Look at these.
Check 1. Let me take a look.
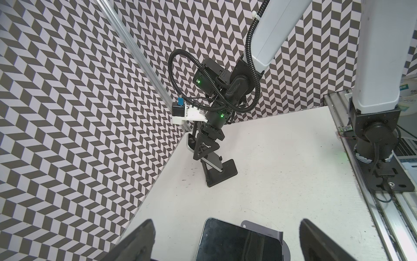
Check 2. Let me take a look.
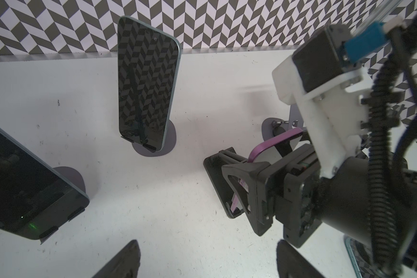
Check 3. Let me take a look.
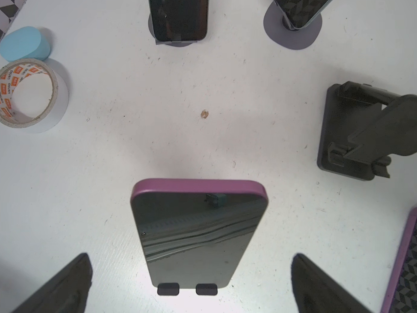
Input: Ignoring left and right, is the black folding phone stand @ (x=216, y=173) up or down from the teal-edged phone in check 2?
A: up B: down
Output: B
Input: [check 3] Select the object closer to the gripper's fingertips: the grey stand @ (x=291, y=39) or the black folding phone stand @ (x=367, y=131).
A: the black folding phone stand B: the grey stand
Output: A
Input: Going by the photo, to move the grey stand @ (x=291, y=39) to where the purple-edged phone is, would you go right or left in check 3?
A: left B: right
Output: A
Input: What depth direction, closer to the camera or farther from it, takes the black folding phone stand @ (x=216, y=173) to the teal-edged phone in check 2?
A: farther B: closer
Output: B
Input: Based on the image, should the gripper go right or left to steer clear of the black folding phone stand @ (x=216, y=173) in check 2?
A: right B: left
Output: B
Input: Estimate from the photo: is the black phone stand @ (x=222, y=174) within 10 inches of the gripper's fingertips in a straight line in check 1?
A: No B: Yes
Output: A
